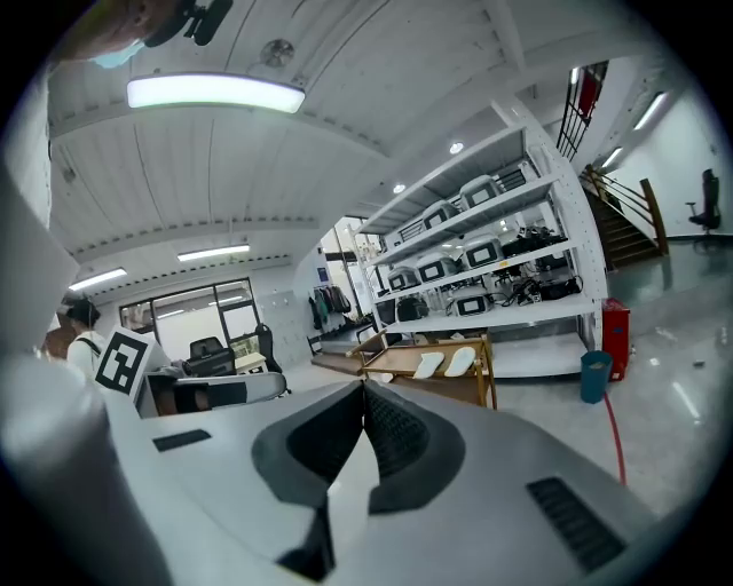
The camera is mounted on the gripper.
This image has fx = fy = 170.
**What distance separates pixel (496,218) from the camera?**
1.34 metres

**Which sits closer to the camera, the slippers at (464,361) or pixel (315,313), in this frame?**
the slippers at (464,361)

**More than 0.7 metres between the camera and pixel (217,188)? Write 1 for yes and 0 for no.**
1

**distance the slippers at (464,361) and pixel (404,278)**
1.28 metres

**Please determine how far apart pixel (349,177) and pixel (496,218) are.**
2.04 metres

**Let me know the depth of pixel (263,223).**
2.58 metres

